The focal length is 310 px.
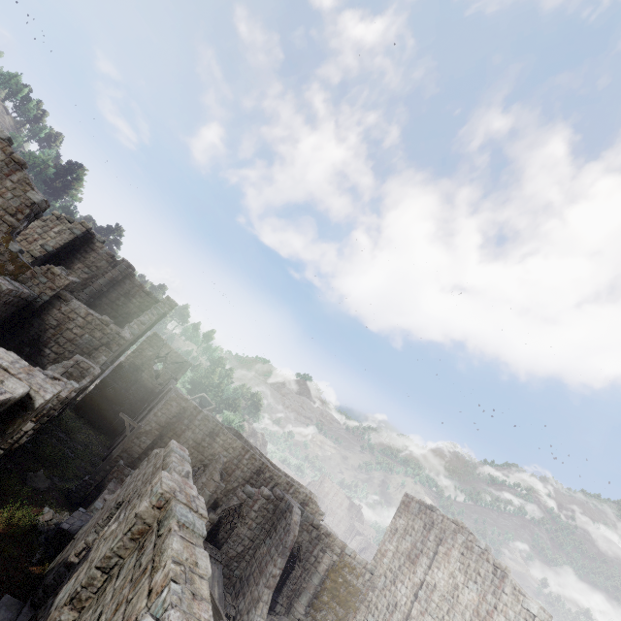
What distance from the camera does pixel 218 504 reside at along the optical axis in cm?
2348

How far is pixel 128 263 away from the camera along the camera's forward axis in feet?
91.9

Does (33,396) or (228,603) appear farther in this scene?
(228,603)

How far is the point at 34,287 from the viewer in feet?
58.2

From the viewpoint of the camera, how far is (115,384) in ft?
109

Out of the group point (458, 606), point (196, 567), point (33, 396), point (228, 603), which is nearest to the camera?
point (196, 567)

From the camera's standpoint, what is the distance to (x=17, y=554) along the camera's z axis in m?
11.6

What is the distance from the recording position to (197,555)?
5.05 meters

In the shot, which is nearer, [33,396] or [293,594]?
[33,396]

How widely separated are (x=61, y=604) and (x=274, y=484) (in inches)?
833

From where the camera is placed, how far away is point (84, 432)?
2727 cm

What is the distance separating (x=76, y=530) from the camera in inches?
512

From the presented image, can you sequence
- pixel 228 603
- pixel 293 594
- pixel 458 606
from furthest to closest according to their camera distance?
pixel 293 594, pixel 458 606, pixel 228 603

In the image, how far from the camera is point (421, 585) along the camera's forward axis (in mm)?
20938

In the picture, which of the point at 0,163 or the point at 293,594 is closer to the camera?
the point at 0,163

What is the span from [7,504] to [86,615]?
1253cm

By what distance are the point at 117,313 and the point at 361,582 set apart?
96.1ft

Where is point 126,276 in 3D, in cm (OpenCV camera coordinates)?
(-1682, -315, 2841)

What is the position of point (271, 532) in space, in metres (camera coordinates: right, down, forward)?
(-2.58, 14.55, 20.38)

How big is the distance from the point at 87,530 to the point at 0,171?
64.8 feet

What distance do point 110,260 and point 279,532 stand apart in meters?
25.9

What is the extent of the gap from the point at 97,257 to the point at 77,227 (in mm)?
2787

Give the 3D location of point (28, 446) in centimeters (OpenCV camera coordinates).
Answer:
(-1674, 810, 1844)
